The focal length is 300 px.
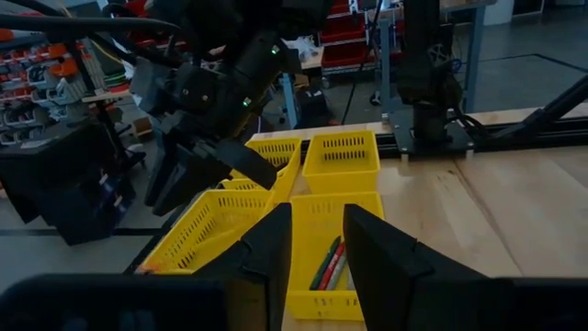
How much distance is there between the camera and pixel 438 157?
0.523 metres

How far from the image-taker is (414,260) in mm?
65

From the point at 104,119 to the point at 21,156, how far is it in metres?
0.771

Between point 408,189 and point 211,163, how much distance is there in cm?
31.5

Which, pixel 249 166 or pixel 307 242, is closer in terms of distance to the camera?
pixel 249 166

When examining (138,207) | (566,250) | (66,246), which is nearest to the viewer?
(566,250)

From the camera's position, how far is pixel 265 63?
0.285m

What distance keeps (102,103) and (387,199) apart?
254.2cm

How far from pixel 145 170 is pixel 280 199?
2581 millimetres

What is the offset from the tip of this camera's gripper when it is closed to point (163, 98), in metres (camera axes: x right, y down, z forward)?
(-0.120, -0.077, 0.136)

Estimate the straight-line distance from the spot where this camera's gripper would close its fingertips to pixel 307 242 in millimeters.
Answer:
283

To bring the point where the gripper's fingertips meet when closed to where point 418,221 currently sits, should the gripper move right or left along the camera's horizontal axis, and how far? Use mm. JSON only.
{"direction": "right", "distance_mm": 153}

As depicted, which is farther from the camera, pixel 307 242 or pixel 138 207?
pixel 138 207

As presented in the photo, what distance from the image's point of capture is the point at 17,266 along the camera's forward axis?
1.791 meters

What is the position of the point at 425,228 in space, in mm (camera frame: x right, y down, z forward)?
(167, 78, 382)

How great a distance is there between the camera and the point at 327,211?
386 mm

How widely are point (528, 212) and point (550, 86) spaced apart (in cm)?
332.7

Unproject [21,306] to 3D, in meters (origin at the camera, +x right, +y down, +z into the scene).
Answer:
(-0.032, 0.016, 0.035)

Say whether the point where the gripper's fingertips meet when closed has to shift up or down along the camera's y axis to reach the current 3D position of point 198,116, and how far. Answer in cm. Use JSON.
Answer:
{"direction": "up", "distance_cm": 6.4}

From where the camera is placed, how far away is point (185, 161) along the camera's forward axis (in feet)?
0.877

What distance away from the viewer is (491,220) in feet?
1.225

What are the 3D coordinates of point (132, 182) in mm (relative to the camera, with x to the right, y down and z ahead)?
(-1385, 121, 2510)

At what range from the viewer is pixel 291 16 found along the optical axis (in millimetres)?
284

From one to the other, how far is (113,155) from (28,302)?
2.433 metres

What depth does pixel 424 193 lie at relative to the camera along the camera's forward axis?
44.5 centimetres

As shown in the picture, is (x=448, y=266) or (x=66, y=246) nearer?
(x=448, y=266)

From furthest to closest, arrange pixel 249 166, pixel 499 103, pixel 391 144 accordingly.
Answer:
pixel 499 103 → pixel 391 144 → pixel 249 166
